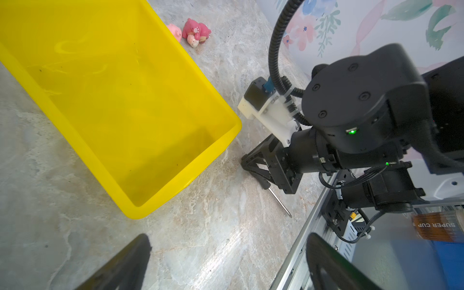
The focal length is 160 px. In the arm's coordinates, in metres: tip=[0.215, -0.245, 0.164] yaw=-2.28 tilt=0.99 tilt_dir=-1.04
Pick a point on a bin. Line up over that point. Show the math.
Bin: at (97, 61)
Spot straight below the gripper: (175, 236)
Error right in the picture ≈ -0.147 m
Error up in the picture ≈ 0.225 m
Picture right, in the arm's axes = (cos(yaw), sin(yaw)) = (cos(-2.28), sin(-2.28)) = (-0.651, -0.759)
Picture up, in the arm's axes = (-sin(yaw), cos(yaw)) = (0.759, -0.651)
Move = error right × picture right + error up × picture up = -0.147 × (-0.651, -0.759) + 0.225 × (0.759, -0.651) = (0.266, -0.035) m
Target = tip + move = (0.215, -0.245) + (0.266, -0.035) = (0.481, -0.280) m
Distance to move = √(0.266² + (-0.035)²) = 0.268 m
Already lined up (within 0.02 m)? 0.268 ≥ 0.02, so no
